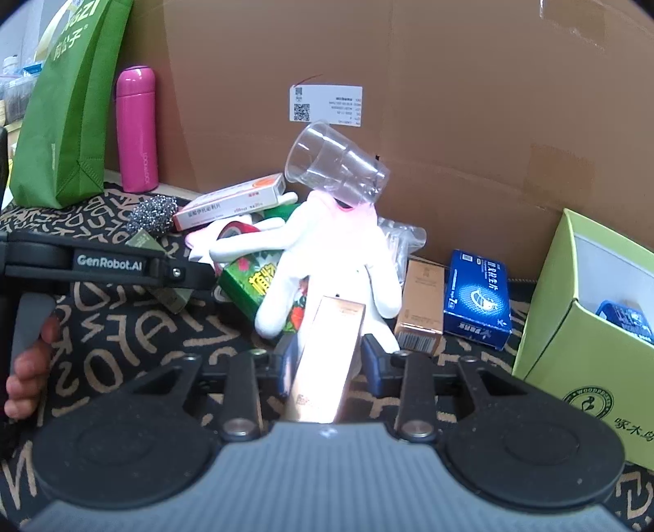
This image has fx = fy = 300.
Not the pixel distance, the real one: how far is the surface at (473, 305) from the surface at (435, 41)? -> ~24.0 cm.
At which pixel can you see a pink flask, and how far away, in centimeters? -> (137, 129), 33.2 cm
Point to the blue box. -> (478, 299)
